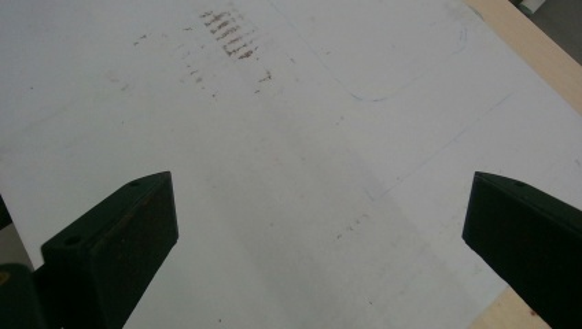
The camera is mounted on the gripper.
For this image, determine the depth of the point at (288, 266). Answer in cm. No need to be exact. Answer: Around 24 centimetres
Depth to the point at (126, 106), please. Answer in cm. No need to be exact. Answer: Around 27 centimetres
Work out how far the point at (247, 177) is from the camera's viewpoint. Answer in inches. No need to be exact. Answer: Around 10 inches
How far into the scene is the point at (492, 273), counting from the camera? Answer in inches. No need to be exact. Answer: Around 10 inches
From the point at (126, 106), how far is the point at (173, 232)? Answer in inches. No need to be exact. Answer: Around 9 inches
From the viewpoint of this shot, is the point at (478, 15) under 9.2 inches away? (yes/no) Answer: No
